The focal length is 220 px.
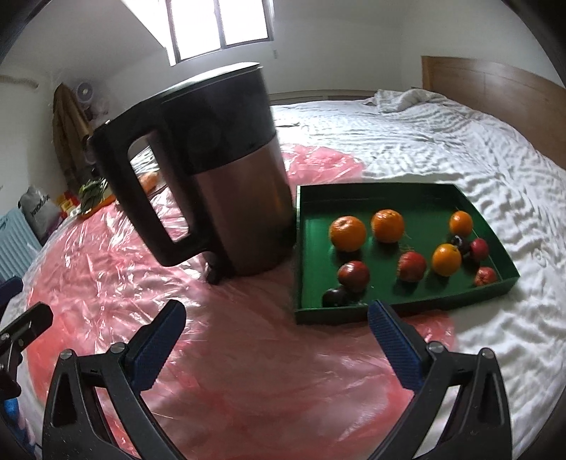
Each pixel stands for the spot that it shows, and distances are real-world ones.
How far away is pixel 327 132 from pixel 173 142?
604 mm

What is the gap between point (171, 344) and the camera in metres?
0.087

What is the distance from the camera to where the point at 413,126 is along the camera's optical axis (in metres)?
0.679

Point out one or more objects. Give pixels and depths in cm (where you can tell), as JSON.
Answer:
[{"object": "green tray", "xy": [403, 198], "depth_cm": 32.9}, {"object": "dark kettle", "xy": [226, 184], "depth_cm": 19.1}, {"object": "wooden headboard", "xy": [495, 88]}]

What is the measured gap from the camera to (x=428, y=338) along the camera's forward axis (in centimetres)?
14.2

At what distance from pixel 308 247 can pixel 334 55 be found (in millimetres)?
1960

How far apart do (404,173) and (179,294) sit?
17.15 inches

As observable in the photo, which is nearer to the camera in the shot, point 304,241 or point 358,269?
point 358,269

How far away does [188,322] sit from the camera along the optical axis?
0.206 meters

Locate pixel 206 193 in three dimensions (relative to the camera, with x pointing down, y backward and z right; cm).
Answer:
(-4.1, -19.2, -6.6)

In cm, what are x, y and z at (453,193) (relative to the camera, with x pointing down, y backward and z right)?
(-8.1, -29.9, 32.6)

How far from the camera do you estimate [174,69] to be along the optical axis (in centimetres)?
139.1

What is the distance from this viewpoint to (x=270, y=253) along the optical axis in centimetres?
26.5

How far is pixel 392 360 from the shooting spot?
0.074 m

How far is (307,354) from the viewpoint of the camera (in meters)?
0.166

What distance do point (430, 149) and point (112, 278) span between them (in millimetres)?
781

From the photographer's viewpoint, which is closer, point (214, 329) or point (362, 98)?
point (214, 329)
